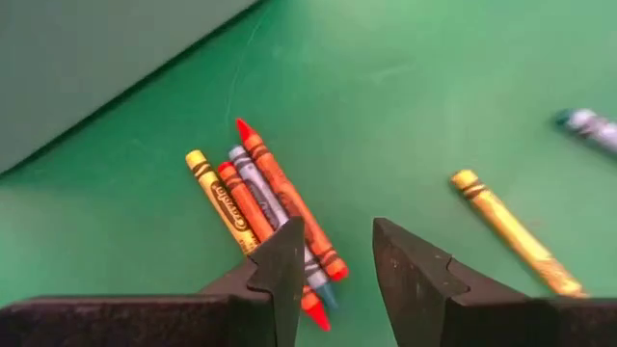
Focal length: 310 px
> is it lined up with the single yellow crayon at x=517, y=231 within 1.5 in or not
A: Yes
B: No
B
